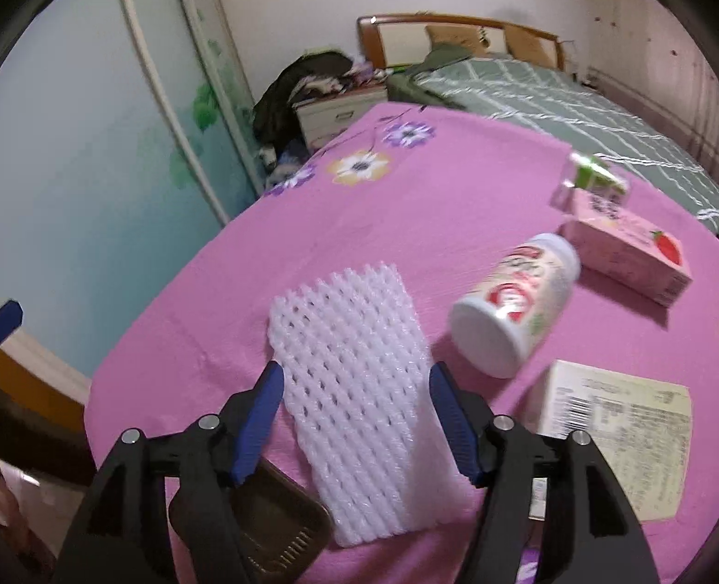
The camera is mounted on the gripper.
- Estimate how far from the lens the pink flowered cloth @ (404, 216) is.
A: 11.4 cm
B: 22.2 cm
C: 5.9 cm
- B
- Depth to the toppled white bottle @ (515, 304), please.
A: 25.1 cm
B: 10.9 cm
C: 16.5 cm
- B
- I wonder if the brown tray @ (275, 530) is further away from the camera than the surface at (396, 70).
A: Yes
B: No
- B
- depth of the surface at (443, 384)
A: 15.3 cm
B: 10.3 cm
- B
